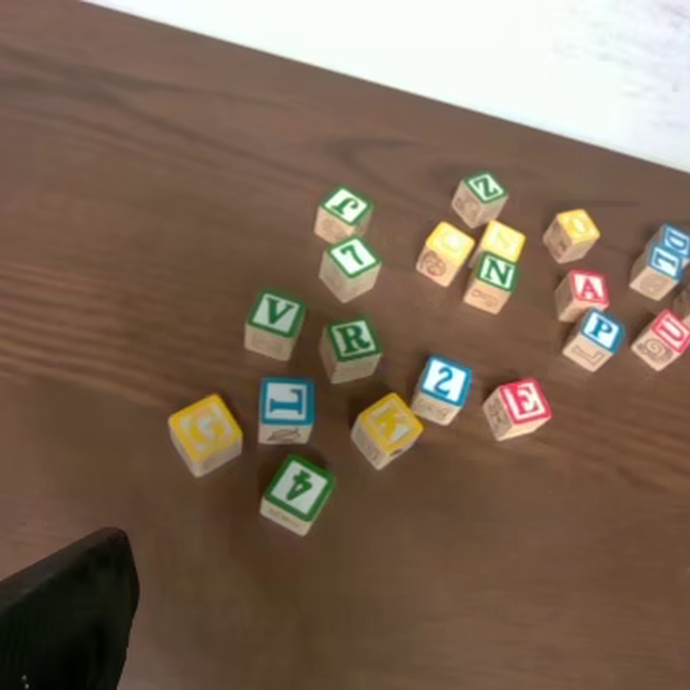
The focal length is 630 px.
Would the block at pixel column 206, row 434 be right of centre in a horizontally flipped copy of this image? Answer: Yes.
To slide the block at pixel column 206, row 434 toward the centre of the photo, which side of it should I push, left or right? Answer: Left.
